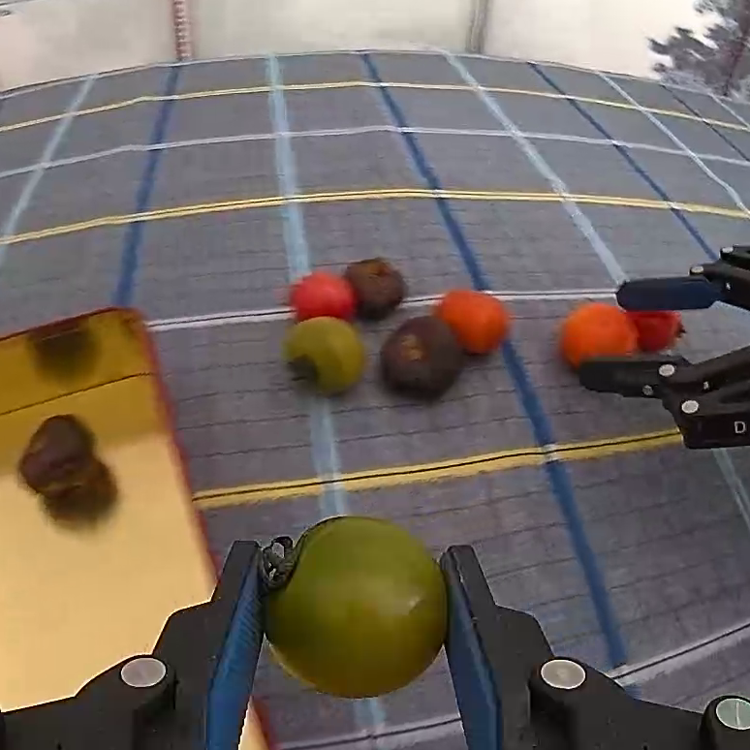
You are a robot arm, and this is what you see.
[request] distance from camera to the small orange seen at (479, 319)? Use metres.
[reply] 0.283 metres.
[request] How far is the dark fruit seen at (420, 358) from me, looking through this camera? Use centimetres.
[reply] 27.2 centimetres.
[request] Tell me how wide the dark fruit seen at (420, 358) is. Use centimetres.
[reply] 4.0 centimetres.
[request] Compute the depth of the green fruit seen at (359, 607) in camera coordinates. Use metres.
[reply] 0.104 metres.
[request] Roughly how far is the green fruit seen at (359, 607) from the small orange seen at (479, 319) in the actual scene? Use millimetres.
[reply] 204 millimetres.
